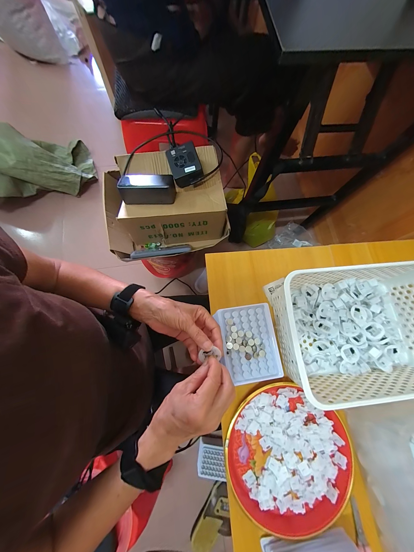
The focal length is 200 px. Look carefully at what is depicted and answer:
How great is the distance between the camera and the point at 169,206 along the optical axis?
0.484 meters

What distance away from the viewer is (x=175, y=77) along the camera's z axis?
1.664ft

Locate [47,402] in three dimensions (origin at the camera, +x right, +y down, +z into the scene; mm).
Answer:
(-151, 120, 186)

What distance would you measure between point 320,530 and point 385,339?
0.335 meters

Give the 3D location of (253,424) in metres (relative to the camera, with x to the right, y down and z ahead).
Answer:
(0.084, 0.271, 0.358)

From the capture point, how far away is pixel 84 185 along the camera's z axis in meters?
0.978

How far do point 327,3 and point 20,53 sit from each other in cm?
143.1

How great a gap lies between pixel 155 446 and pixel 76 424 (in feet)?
0.307

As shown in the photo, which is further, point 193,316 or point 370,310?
point 370,310

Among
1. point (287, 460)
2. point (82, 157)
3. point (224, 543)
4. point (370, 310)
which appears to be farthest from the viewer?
point (82, 157)

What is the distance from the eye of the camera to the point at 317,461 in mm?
350

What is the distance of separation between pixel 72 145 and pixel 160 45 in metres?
0.818

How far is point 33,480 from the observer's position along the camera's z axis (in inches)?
6.53

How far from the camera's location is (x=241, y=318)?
36.2 centimetres

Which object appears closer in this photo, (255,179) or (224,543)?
(255,179)

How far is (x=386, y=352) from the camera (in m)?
0.376

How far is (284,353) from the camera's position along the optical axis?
378mm

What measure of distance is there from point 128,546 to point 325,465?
535 millimetres

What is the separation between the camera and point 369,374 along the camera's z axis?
0.367 metres

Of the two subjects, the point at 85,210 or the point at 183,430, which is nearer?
the point at 183,430

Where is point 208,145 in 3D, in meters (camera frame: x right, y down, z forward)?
(0.004, -0.346, 0.521)

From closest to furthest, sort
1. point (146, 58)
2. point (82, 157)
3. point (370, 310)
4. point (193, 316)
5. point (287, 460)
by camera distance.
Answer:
point (193, 316) → point (287, 460) → point (370, 310) → point (146, 58) → point (82, 157)

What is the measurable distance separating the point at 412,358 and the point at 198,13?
879 millimetres
